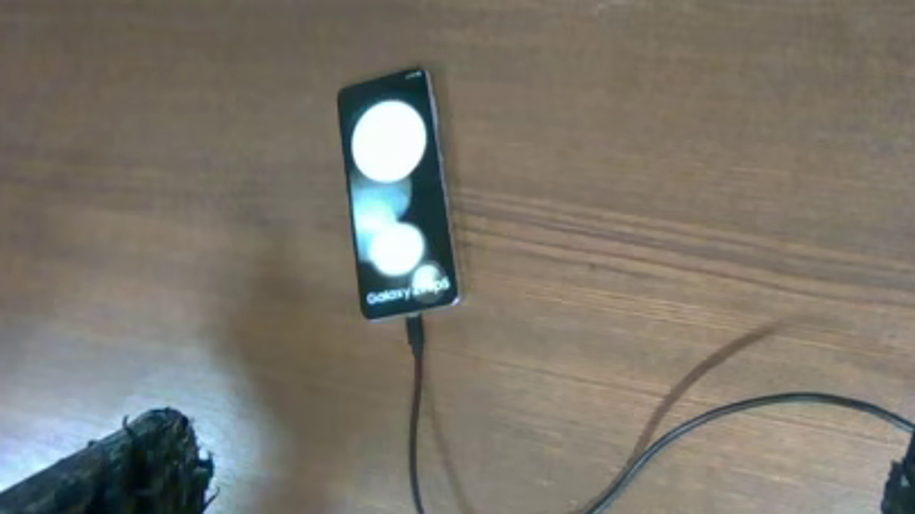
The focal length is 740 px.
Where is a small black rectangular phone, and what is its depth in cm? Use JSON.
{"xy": [408, 277], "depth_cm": 48.2}
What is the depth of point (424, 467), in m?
0.462
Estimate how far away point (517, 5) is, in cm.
50.5
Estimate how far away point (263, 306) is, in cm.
51.5
